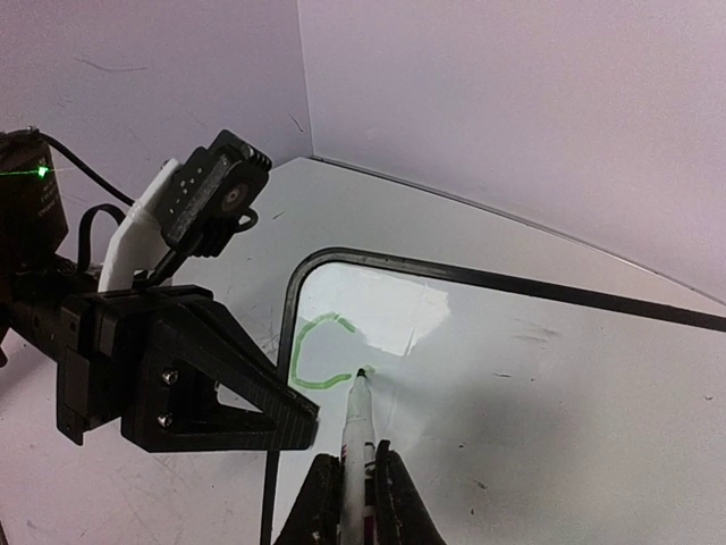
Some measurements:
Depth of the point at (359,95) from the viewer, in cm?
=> Approximately 66.3 centimetres.
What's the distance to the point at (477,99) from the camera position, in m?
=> Approximately 0.523 metres.
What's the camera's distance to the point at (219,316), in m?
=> Approximately 0.171 metres.
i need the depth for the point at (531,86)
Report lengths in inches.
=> Approximately 18.0 inches.
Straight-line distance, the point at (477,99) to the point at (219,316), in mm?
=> Approximately 510 millimetres.
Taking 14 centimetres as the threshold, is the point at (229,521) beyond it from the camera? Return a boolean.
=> True
